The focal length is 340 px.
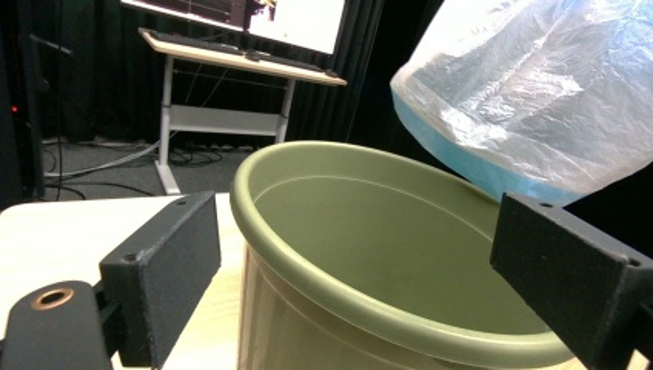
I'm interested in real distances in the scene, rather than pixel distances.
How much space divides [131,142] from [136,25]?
739 mm

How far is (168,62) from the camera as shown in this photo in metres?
1.716

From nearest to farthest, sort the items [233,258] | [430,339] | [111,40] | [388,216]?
[430,339], [388,216], [233,258], [111,40]

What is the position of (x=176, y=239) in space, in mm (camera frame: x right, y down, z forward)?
(-33, 12, 74)

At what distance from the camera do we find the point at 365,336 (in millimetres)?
134

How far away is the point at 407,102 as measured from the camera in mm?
290

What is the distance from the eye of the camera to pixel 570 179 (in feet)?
0.783

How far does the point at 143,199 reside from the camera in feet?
1.638

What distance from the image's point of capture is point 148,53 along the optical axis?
6.635 ft

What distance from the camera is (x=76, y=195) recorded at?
1.623m

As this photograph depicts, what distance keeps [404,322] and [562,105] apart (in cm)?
21.5

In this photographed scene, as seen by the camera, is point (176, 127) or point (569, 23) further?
point (176, 127)

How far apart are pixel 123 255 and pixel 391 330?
0.304 ft

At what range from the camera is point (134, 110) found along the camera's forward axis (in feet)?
7.030

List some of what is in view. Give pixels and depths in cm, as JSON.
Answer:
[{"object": "height-adjustable desk", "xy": [231, 62], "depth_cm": 166.2}]

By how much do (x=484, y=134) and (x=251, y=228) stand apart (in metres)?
0.194

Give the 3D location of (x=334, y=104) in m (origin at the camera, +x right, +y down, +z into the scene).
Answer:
(0.071, -0.680, 2.809)

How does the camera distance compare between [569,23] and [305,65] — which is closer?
[569,23]
